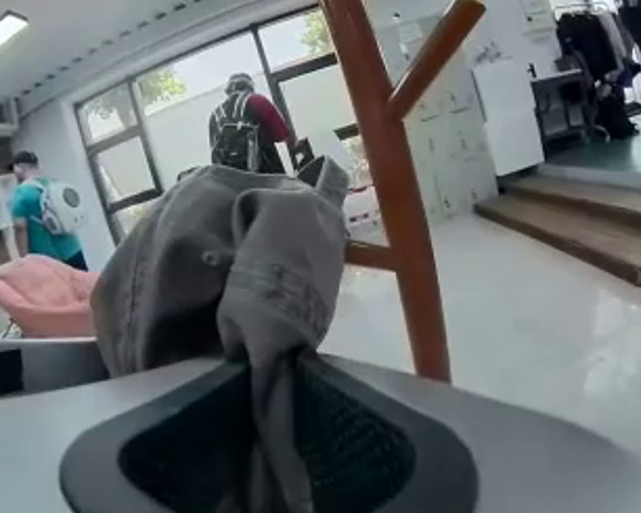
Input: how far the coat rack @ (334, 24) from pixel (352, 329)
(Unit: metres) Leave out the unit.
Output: 1.65
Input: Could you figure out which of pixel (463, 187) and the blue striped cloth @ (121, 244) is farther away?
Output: Blue striped cloth not visible.
